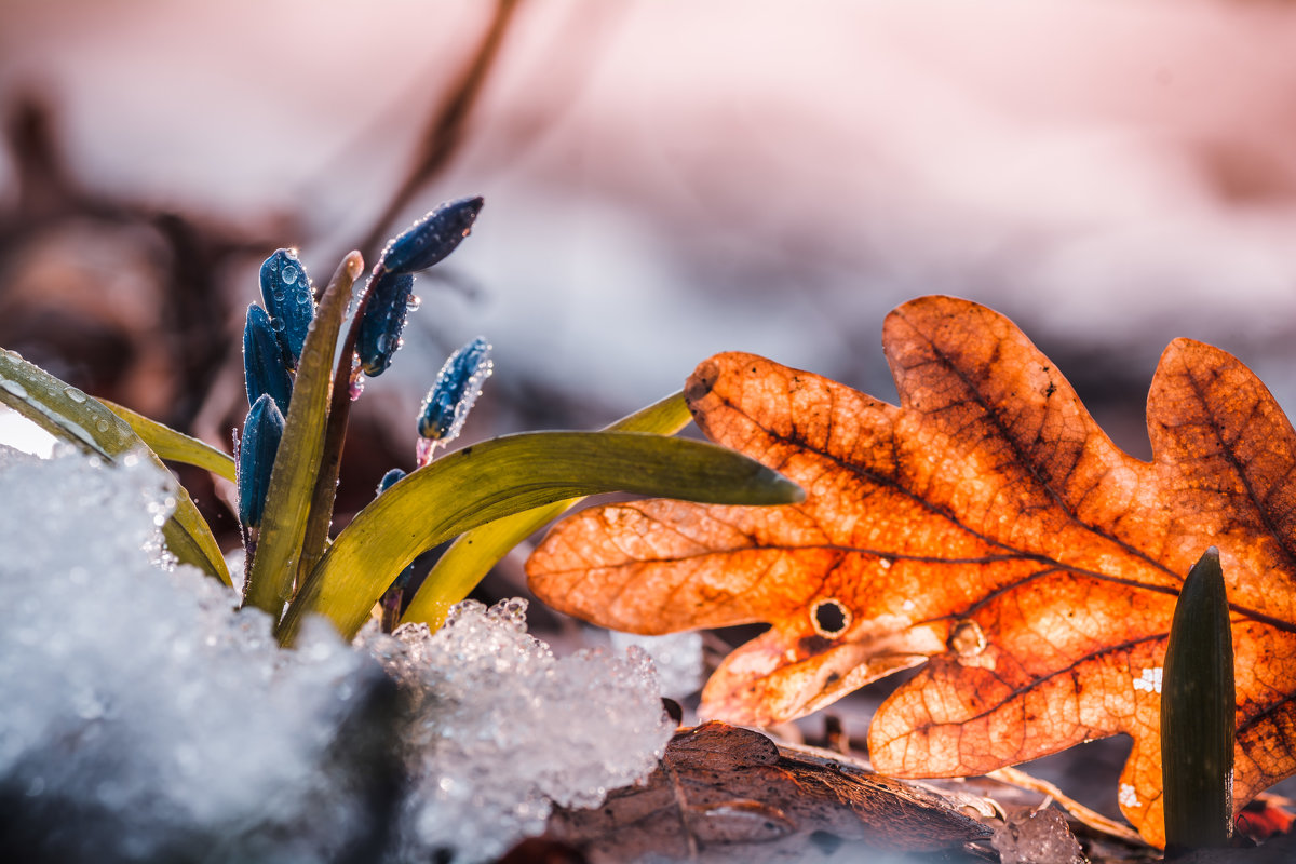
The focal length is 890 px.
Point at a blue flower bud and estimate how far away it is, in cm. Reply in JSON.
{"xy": [258, 457], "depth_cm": 7.9}
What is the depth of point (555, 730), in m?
0.064
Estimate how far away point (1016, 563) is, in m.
0.087
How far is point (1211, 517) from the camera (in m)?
0.083
